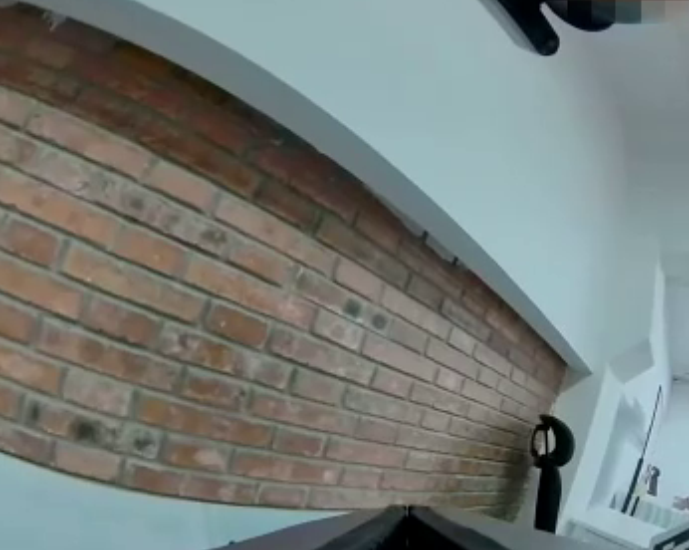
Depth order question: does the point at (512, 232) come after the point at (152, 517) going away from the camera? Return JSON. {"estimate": true}
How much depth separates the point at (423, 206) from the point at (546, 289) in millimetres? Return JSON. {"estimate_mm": 174}
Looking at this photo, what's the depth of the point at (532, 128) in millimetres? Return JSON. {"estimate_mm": 761}
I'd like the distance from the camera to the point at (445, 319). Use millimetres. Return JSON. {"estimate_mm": 730}
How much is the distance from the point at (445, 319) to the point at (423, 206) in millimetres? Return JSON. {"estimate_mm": 306}
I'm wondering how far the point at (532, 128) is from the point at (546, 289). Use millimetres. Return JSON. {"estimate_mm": 473}
